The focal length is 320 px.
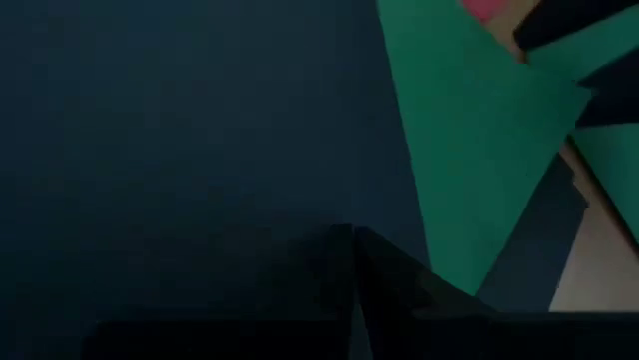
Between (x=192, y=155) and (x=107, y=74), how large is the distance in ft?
0.109

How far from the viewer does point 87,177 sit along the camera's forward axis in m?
0.087

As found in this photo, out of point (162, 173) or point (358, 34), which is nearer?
point (162, 173)

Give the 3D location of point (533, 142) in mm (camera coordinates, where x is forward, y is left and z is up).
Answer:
(157, -104, 20)

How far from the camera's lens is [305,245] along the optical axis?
0.109 m

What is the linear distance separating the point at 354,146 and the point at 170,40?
0.237ft

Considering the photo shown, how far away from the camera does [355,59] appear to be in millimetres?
132

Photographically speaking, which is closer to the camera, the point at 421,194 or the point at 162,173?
the point at 162,173

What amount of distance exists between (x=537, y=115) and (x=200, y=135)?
0.159 metres

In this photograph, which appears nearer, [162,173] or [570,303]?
[162,173]

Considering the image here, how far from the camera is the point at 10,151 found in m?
0.082

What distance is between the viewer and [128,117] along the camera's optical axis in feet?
0.309

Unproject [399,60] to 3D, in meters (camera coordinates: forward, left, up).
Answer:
(0.139, -0.034, 0.053)

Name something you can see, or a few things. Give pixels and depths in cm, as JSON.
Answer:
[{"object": "dark grey sheet", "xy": [180, 150], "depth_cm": 9.9}]

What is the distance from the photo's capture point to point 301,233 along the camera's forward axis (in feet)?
0.359

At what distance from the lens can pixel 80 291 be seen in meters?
0.083

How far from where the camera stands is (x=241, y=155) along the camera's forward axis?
0.106 meters

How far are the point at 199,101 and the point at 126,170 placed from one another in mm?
30
